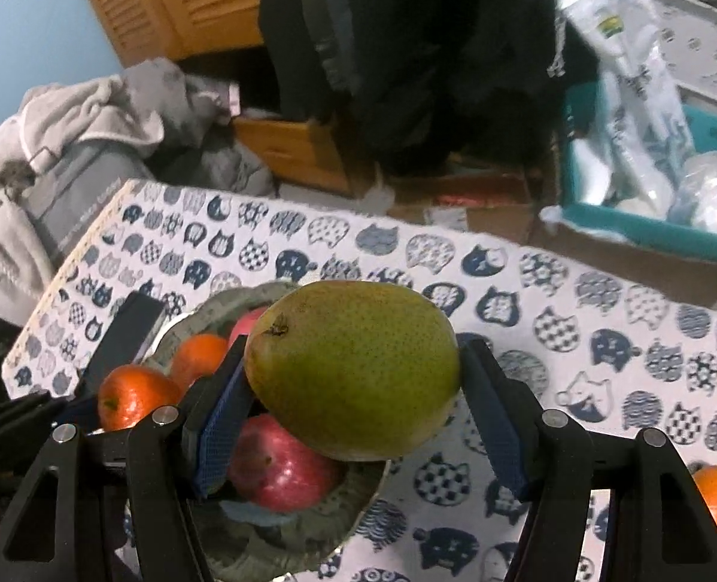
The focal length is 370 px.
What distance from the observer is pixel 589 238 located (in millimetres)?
373

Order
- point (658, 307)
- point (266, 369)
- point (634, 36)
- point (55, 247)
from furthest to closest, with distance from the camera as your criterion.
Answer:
point (55, 247)
point (634, 36)
point (658, 307)
point (266, 369)

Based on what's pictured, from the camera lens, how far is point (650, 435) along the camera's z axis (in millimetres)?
65

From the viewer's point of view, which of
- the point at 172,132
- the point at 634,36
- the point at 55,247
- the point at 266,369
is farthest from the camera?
the point at 172,132

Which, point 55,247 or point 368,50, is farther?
point 55,247

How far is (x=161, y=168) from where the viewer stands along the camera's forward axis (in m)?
0.71

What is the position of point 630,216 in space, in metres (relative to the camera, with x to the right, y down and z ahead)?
(0.299, -0.073, 0.319)

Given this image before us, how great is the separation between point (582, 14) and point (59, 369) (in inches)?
29.80

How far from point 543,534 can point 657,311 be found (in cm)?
28.9

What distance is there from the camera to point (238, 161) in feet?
2.88

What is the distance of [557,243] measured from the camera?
1.362 feet

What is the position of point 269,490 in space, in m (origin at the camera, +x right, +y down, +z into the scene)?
(-0.055, 0.126, 0.203)

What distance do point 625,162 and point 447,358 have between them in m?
0.43

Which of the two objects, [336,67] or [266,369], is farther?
[336,67]

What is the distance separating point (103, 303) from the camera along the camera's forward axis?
411 millimetres

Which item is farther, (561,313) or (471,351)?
(561,313)

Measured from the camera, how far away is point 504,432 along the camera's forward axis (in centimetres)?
7.8

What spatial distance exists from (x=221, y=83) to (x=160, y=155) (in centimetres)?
29.1

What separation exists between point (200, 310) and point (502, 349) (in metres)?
0.26

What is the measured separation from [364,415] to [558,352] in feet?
0.72

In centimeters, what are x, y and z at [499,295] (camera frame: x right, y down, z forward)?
(11.0, 0.5, 27.5)

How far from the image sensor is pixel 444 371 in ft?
0.33

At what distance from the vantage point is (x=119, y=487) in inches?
2.68
